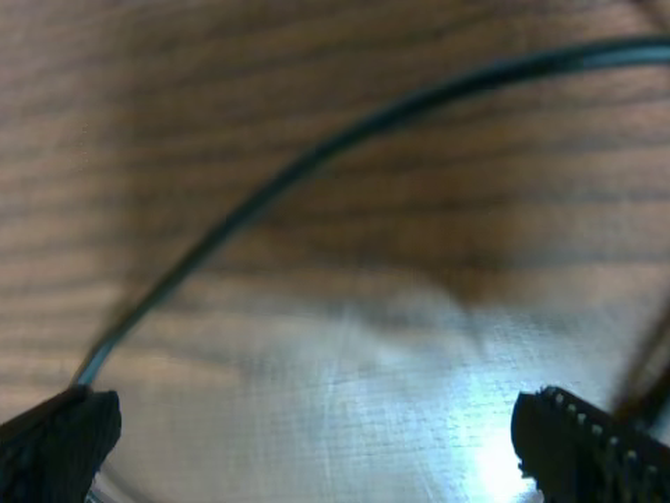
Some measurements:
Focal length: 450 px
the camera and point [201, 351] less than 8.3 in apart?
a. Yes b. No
a
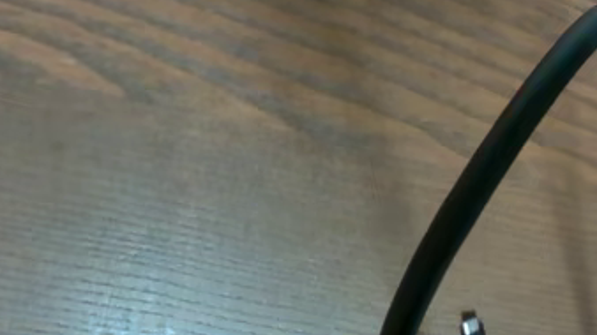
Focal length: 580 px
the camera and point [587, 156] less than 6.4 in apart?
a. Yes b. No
b
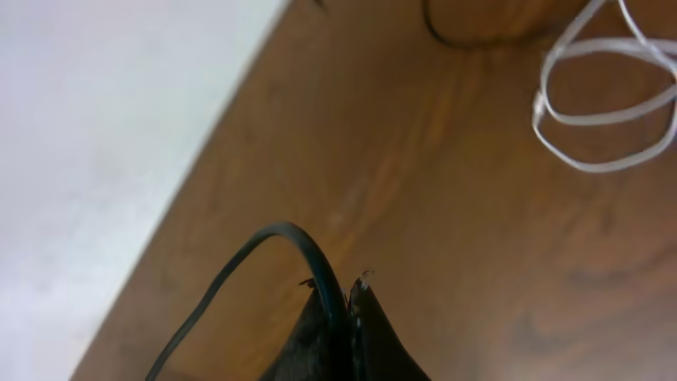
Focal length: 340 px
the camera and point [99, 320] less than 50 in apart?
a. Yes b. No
a
